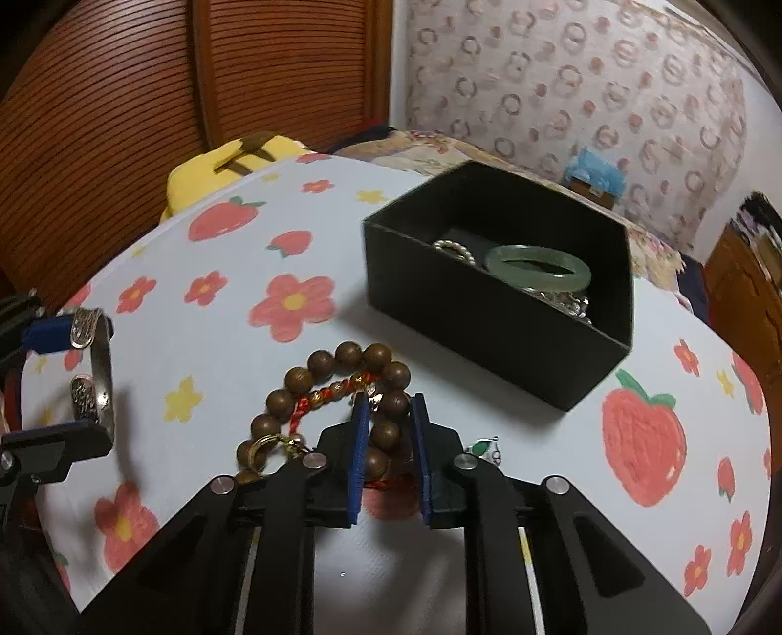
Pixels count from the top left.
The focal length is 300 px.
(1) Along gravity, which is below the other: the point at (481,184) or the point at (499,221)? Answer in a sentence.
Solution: Of the point at (481,184) and the point at (499,221), the point at (499,221) is lower.
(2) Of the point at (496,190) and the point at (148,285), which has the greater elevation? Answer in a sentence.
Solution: Of the point at (496,190) and the point at (148,285), the point at (496,190) is higher.
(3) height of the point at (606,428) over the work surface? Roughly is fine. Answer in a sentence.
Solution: Relative to the work surface, the height of the point at (606,428) is 0cm.
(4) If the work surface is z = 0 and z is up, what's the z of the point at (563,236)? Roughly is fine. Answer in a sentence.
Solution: Measured up from the work surface, the point at (563,236) is at 3cm.
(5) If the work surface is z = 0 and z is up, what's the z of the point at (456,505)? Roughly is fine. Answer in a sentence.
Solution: Relative to the work surface, the height of the point at (456,505) is 5cm.
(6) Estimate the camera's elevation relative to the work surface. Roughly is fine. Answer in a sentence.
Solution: The lens's height over the work surface is 13cm.
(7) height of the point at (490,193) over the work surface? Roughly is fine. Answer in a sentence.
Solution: The point at (490,193) is 4cm above the work surface.
